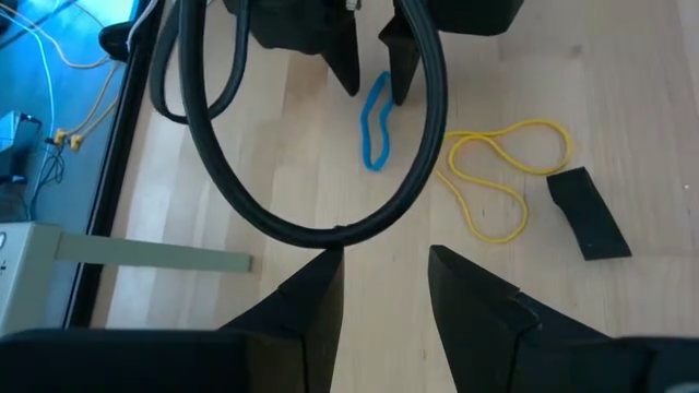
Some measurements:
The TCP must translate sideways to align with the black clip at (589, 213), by 11.0 cm to the right.
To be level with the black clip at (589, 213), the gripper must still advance 7.0 cm.
